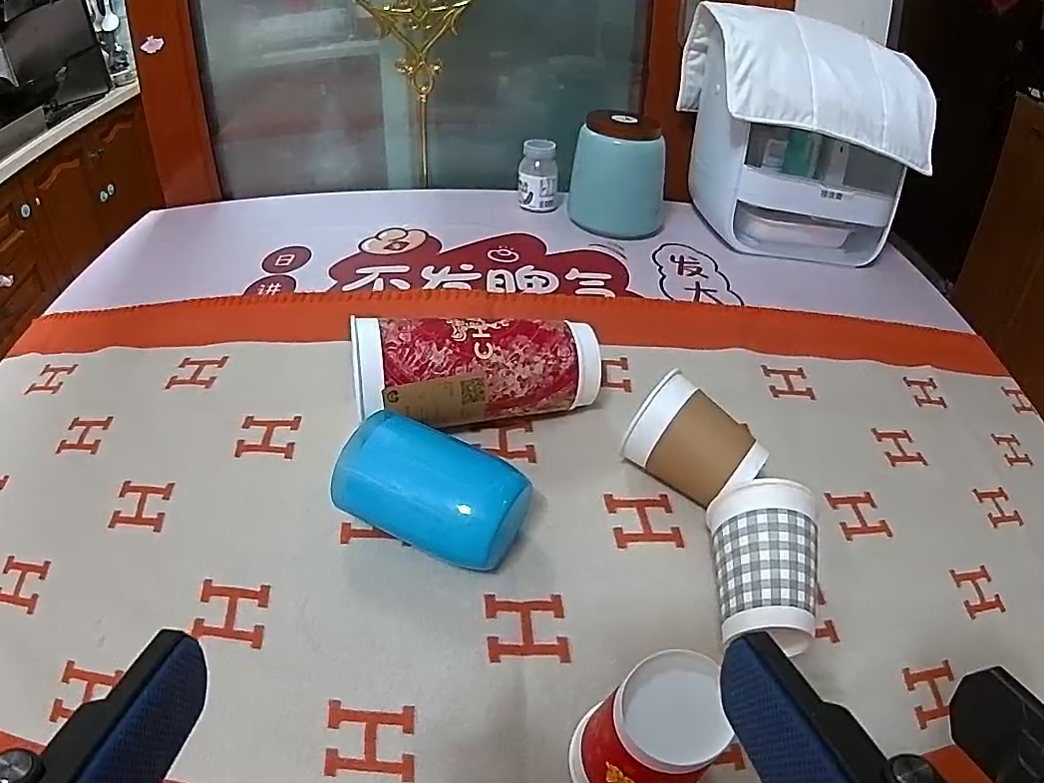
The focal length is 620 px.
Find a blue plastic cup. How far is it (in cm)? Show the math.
Location: (428, 492)
Opposite edges: (406, 543), (456, 438)
Size in the image = sqrt((456 - 406)^2 + (543 - 438)^2) = 116 px
True size: about 6.8 cm
Depth = focal length * true size / size in the image = 620 * 6.8 / 116 = 36.3 cm
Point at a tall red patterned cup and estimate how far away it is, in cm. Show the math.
Location: (476, 372)
Opposite edges: (355, 372), (601, 374)
Size in the image = sqrt((601 - 355)^2 + (374 - 372)^2) = 246 px
True size: about 17.2 cm
Depth = focal length * true size / size in the image = 620 * 17.2 / 246 = 43.3 cm
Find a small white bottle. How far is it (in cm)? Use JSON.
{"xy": [537, 178], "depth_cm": 69.5}
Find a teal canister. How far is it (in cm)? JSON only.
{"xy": [617, 173], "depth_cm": 61.7}
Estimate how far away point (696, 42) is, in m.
0.582
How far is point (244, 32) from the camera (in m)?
0.650
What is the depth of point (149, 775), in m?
0.085
